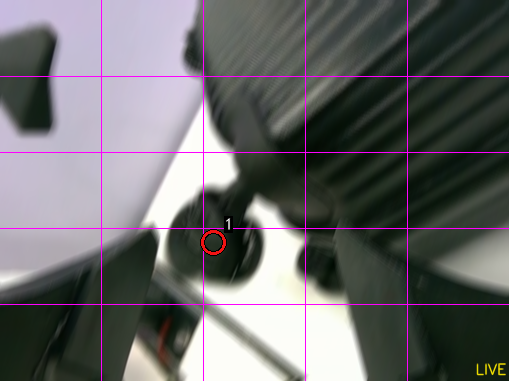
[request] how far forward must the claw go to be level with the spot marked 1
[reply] 27mm
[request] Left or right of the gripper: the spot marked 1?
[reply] left
